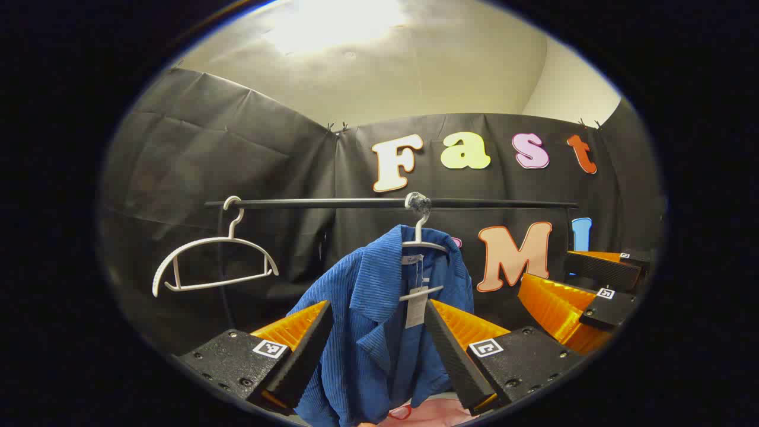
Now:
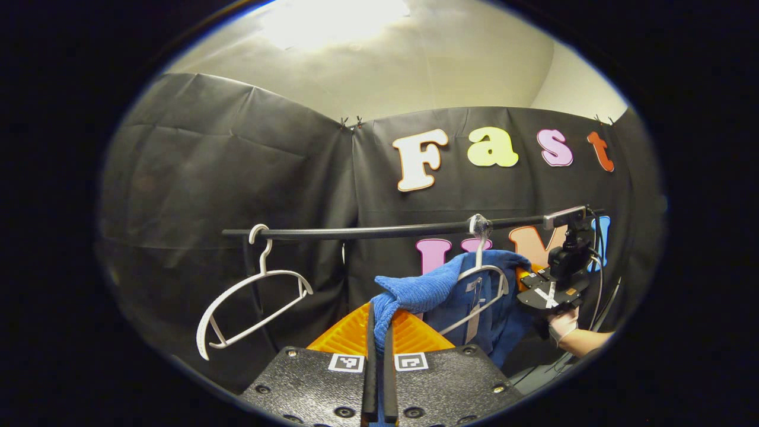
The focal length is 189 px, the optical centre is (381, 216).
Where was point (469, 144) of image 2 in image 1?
[443, 148]
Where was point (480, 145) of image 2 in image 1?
[453, 149]
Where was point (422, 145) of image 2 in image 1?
[398, 149]
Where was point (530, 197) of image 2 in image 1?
[501, 198]
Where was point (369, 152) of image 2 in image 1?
[350, 156]
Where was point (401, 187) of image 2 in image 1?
[376, 188]
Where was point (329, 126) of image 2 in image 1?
[315, 130]
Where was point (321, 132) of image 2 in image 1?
[307, 135]
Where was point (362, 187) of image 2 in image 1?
[341, 187]
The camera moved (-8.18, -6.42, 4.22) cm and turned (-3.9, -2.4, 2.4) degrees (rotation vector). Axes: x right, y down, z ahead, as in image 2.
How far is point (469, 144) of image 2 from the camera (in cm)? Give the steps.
Match in image 1: (443, 148)
Lens distortion: too large to triangulate
Depth by eye: about 71.9 cm
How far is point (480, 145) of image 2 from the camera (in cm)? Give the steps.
Match in image 1: (453, 149)
Lens distortion: too large to triangulate
Depth by eye: about 69.6 cm
